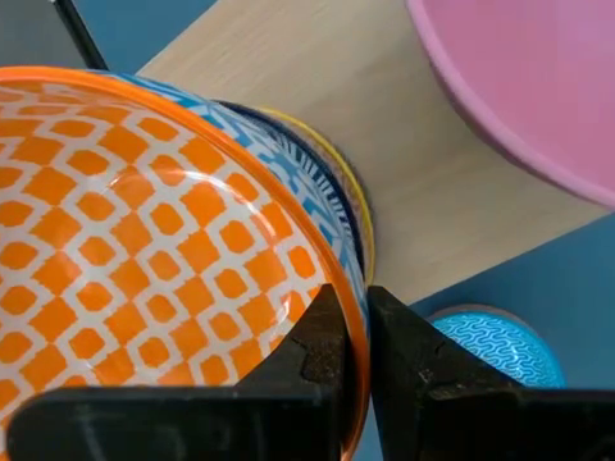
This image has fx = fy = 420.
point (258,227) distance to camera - 6 inches
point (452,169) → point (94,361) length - 7 inches
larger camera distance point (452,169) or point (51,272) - point (452,169)
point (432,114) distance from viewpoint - 7 inches
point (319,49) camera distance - 8 inches
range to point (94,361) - 6 inches
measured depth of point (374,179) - 8 inches
